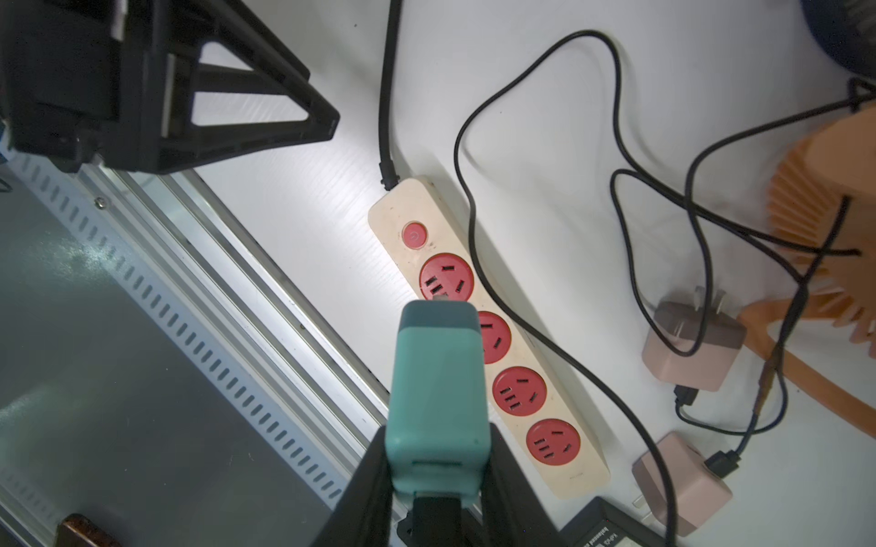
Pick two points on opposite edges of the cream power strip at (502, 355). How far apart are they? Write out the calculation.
Real size ≈ 25.6 cm
Endpoints: (391, 191), (592, 489)
Size in pixels = sqrt((592 - 391)^2 + (489 - 191)^2) = 359 px
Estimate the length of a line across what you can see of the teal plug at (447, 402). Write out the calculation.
Real size ≈ 2.5 cm
Endpoints: (390, 398), (486, 406)
Size in pixels = sqrt((486 - 390)^2 + (406 - 398)^2) = 96 px
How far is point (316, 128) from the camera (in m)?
0.151
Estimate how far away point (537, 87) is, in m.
0.191
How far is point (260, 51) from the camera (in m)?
0.116
